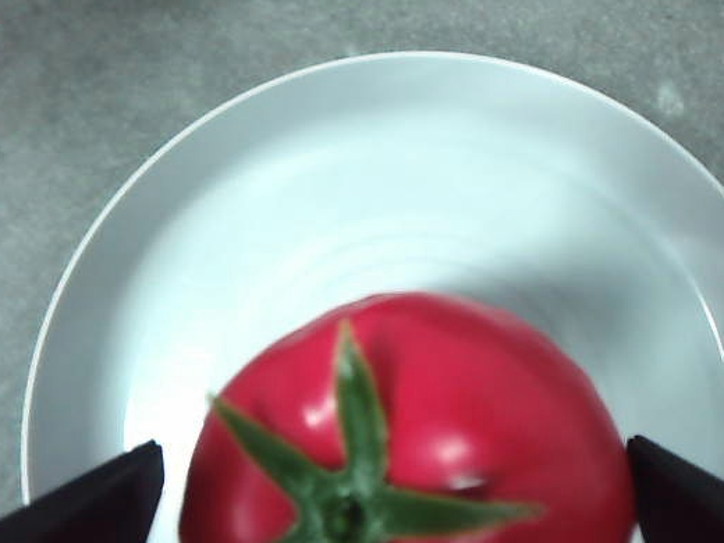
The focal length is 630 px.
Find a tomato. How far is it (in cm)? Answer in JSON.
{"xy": [408, 476], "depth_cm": 8.4}
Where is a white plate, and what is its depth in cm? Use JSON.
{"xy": [489, 180], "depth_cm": 16.9}
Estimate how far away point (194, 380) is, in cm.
16.4
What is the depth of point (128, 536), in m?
0.109
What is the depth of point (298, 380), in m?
0.093
